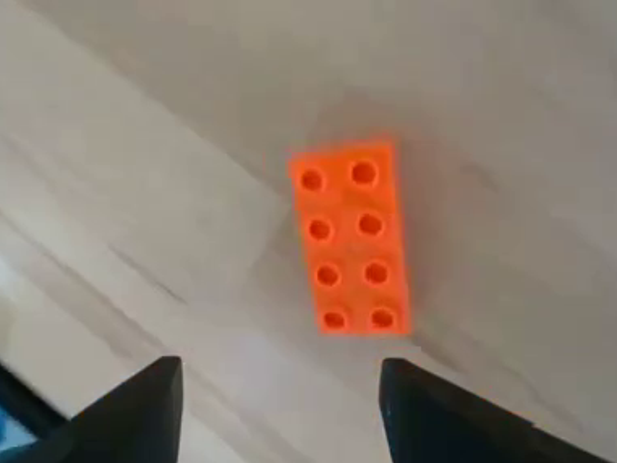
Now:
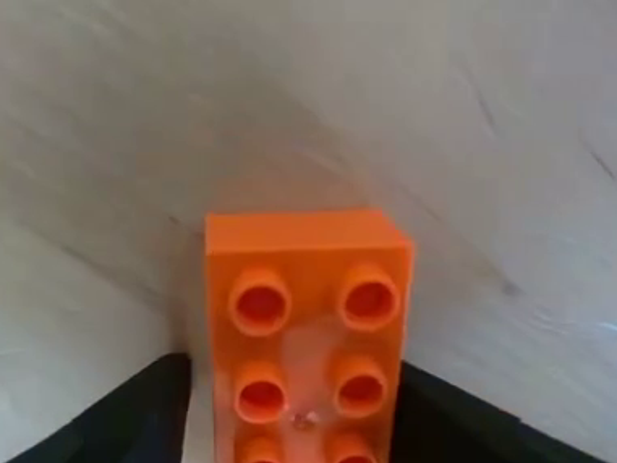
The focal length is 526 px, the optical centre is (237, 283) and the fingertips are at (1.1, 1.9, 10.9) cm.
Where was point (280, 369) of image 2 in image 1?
[326, 212]
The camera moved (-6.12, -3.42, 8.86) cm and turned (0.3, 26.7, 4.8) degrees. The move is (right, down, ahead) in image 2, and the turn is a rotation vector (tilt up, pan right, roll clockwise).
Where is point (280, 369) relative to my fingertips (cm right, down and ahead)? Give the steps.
Same point in image 1: (326, 212)
Lens distortion: small
Without the rotation = (326, 212) rotated by (-0.3, -26.7, -4.8) degrees = (69, 216)
Shift in x = 69 - 280 = -211 px
Pixels from centre = 69 - 237 = -168 px
Depth = (focal length × move right - pixels from centre × move ahead) / shift = (526 × (-6.12) - (-168) × 8.86) / (-211) = (-3219.12 - (-1488.48)) / (-211) = -1730.64 / (-211) = 8.2 cm
Right of the camera = (x - centre x) × depth / focal length = (280 - 237) × 8.2 / 526 = 0.7 cm
Down from the camera = (y - centre y) × depth / focal length = (369 - 283) × 8.2 / 526 = 1.3 cm
From the fingertips = (right, down, depth) - fingertips = (0.7, 1.3, 8.2) - (1.1, 1.9, 10.9) = (-0.4, -0.6, -2.7) cm
Between the fingers? maybe
